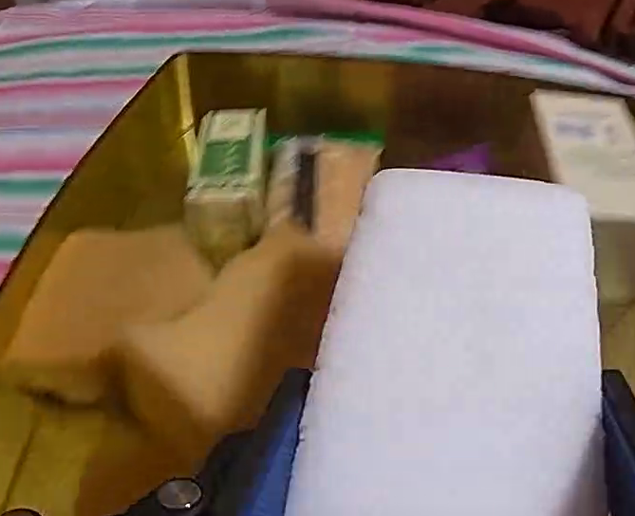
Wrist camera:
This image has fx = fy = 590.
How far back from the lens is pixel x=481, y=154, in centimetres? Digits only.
26.9

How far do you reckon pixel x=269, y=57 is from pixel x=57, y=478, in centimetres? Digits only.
22.8

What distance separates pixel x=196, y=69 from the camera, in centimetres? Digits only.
30.5

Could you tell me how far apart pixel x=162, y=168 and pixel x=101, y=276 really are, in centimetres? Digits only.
11.4

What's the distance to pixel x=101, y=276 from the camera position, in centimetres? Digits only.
20.0

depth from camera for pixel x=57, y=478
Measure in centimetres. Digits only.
18.0

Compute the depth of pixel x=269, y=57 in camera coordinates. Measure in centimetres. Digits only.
30.0

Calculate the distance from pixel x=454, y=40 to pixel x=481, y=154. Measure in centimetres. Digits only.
20.6

